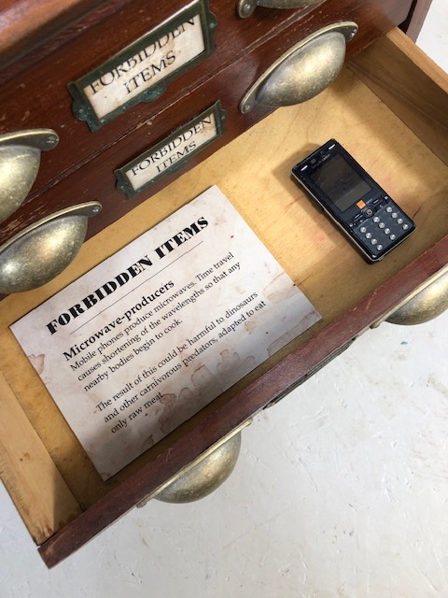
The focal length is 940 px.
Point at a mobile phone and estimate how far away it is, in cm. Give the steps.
Pixel: (354, 200)
Opposite edges: (310, 154), (397, 245)
Apparent size = √((397 - 310)² + (245 - 154)²) = 126 px
Actual size ≈ 10.0 cm
Depth = focal length · actual size / apparent size = 940 · 10.0 / 126 = 74.6 cm
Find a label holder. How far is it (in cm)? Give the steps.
Pixel: (165, 142)
Opposite edges: (117, 189), (225, 111)
Apparent size = √((225 - 117)² + (189 - 111)²) = 133 px
Actual size ≈ 9.6 cm
Depth = focal length · actual size / apparent size = 940 · 9.6 / 133 = 67.8 cm
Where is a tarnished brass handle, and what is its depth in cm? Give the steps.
Pixel: (302, 69)
Opposite edges: (243, 112), (357, 28)
Apparent size = √((357 - 243)² + (112 - 28)²) = 142 px
Actual size ≈ 10.2 cm
Depth = focal length · actual size / apparent size = 940 · 10.2 / 142 = 67.5 cm
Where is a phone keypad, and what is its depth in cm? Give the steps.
Pixel: (384, 228)
Opposite edges: (359, 239), (407, 217)
Apparent size = √((407 - 359)² + (239 - 217)²) = 53 px
Actual size ≈ 4.1 cm
Depth = focal length · actual size / apparent size = 940 · 4.1 / 53 = 72.7 cm
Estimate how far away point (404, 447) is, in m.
0.823
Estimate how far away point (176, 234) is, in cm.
75.8
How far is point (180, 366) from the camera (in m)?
0.730
